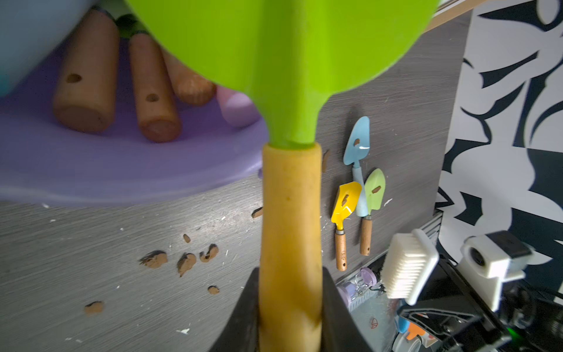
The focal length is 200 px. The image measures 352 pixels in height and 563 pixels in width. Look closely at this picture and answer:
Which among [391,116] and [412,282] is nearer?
[412,282]

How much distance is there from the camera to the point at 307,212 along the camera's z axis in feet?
0.208

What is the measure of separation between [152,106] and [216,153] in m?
0.047

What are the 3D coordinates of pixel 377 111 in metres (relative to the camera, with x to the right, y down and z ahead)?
(0.188, -0.113, 0.408)

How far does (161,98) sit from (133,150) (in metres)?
0.035

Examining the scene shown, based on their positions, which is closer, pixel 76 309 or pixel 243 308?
pixel 243 308

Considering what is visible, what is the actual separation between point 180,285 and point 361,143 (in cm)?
38.0

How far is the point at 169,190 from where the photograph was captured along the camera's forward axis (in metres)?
0.081

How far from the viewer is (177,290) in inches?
10.95

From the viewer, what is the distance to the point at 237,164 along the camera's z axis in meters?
0.095

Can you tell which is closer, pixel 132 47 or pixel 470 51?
pixel 132 47

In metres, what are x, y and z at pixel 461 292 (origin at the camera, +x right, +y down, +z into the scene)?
(0.211, 0.140, 0.237)

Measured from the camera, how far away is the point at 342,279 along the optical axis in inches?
19.30

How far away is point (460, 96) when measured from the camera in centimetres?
60.2

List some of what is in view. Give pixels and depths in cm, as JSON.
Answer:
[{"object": "table", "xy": [91, 244], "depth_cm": 21.5}]

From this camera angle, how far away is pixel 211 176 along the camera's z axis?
0.089 metres

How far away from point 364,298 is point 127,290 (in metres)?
0.564

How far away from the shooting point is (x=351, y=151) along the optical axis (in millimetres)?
386
